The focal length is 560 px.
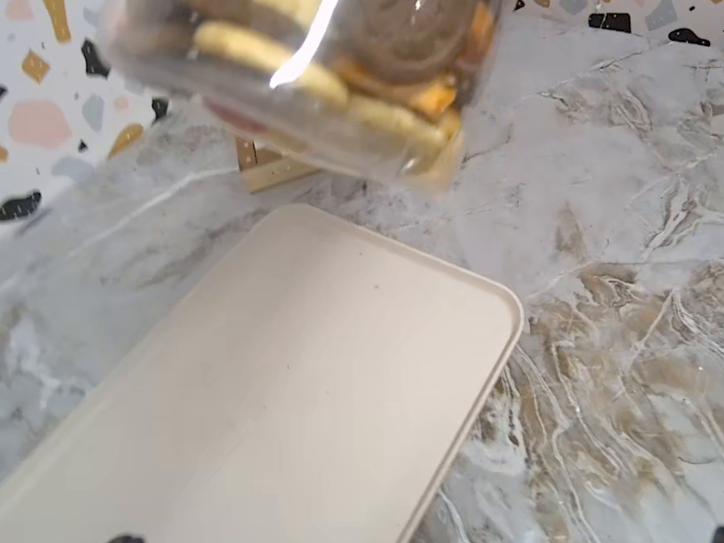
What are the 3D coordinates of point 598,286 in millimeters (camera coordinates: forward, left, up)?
(424, -189, -12)

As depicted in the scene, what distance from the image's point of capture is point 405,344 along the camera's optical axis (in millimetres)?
429

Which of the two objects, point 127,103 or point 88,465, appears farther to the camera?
point 127,103

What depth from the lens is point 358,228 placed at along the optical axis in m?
0.51

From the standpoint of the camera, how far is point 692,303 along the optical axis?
39.9 centimetres

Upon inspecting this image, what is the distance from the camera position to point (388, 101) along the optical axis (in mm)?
107

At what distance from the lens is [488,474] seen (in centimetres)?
36.2

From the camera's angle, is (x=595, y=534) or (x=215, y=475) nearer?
(x=595, y=534)

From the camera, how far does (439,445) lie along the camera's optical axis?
14.84 inches

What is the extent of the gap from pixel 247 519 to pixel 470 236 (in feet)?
0.87

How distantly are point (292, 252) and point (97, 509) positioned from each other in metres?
0.23

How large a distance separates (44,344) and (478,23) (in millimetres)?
508

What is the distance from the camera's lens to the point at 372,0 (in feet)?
0.33

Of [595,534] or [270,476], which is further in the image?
[270,476]

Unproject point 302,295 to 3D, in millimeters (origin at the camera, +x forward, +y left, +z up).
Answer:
(480, 47, -18)

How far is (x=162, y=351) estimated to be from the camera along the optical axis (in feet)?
1.56

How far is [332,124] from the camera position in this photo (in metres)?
0.11

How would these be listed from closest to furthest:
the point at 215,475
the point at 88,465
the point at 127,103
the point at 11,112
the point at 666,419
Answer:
the point at 666,419
the point at 215,475
the point at 88,465
the point at 11,112
the point at 127,103

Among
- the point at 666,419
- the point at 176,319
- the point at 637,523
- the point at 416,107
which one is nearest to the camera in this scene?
the point at 416,107

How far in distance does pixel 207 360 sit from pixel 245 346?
3.1cm

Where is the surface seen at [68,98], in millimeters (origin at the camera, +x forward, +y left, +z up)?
(668, 325, 184)

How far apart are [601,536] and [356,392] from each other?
18.2 cm

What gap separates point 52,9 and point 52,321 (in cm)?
32.1
